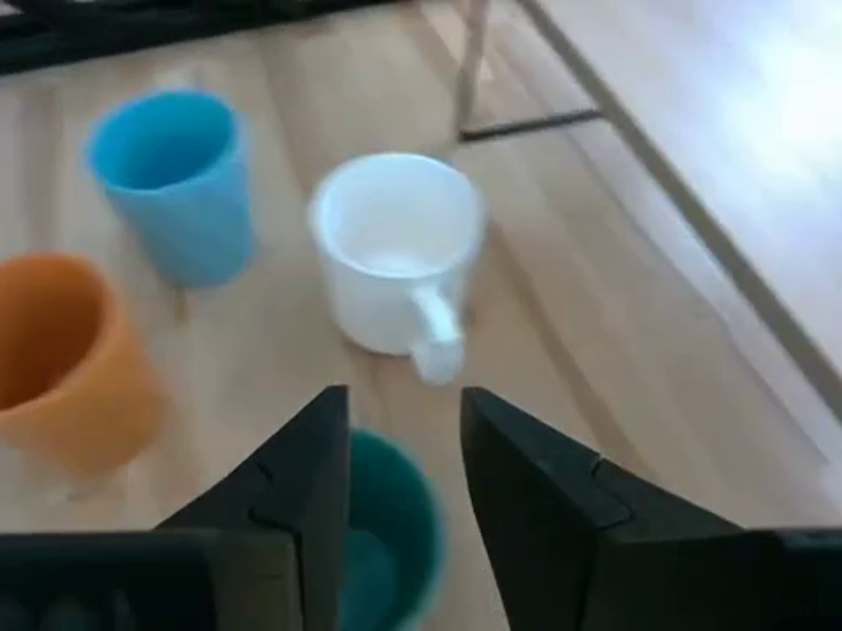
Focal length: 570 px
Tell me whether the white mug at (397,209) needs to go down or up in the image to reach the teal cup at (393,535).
down

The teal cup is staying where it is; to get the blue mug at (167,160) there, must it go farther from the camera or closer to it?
closer

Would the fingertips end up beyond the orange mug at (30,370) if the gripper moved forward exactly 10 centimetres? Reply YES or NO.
NO

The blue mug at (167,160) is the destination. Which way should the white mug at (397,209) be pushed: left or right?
left

